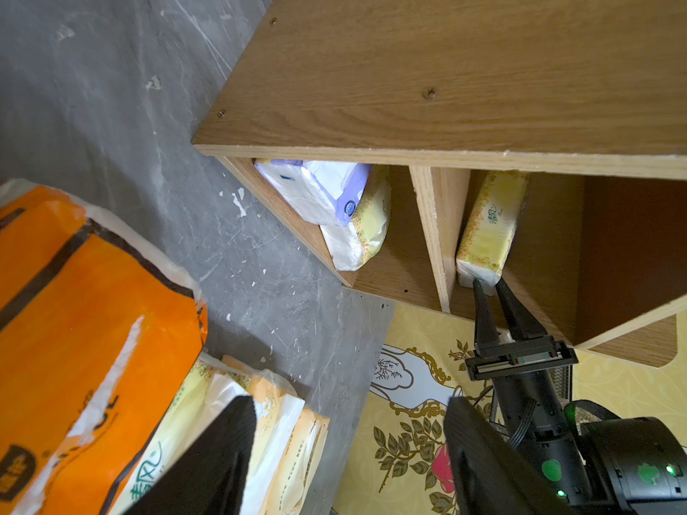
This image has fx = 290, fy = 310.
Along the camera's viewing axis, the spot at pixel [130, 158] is 17.9 centimetres out.
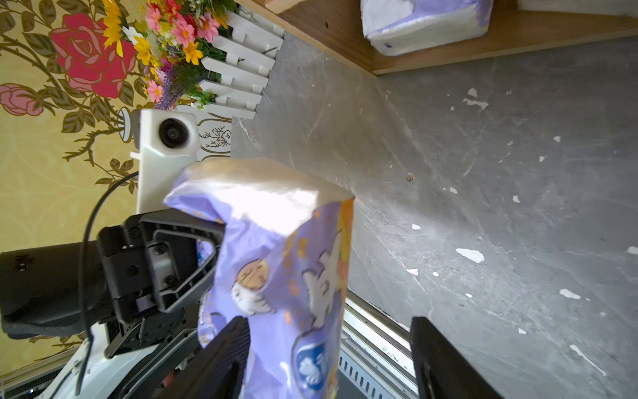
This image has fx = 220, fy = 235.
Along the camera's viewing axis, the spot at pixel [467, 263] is 24.8 centimetres out.
